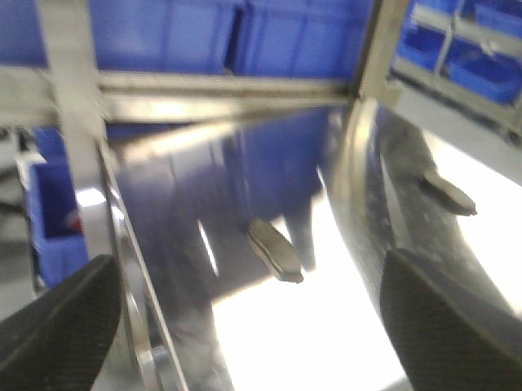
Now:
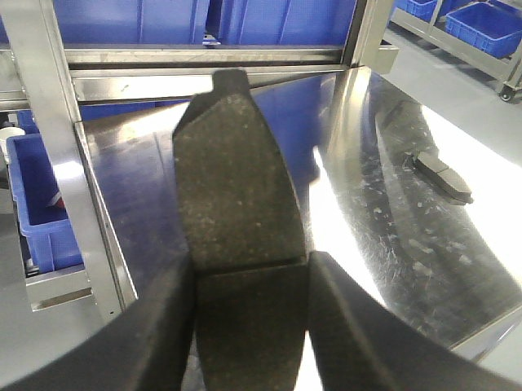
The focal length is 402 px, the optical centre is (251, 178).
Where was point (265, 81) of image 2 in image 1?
[277, 109]
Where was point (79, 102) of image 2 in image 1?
[106, 121]
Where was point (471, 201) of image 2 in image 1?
[475, 213]
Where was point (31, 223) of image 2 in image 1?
[49, 241]
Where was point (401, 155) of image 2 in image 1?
[407, 175]
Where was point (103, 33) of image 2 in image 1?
[130, 62]
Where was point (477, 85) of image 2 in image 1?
[483, 130]
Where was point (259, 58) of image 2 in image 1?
[272, 88]
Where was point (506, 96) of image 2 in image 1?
[512, 142]
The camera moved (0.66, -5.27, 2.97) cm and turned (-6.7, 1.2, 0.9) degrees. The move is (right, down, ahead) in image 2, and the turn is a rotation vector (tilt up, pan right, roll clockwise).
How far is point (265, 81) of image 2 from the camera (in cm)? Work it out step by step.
Same point in image 1: (277, 109)
Lens distortion: small
With the camera's turn undone = (277, 109) rotated by (6.7, -1.2, -0.9) degrees = (268, 59)
Shift in y = 59 − 81 = -22 px
Pixels from centre = 59 − 178 = -119 px
Depth = (focal length × move down − pixels from centre × move ahead) ÷ shift = (402 × (-5.27) − (-119) × 2.97) ÷ (-22) = (-2118.54 − (-353.43)) ÷ (-22) = -1765.11 ÷ (-22) = 80.2 cm
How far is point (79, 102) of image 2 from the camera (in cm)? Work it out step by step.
Same point in image 1: (106, 121)
Lens distortion: small
With the camera's turn undone = (106, 121) rotated by (6.7, -1.2, -0.9) degrees = (92, 74)
Shift in y = 74 − 102 = -28 px
Pixels from centre = 74 − 178 = -104 px
Depth = (focal length × move down − pixels from centre × move ahead) ÷ shift = (402 × (-5.27) − (-104) × 2.97) ÷ (-28) = (-2118.54 − (-308.88)) ÷ (-28) = -1809.66 ÷ (-28) = 64.6 cm
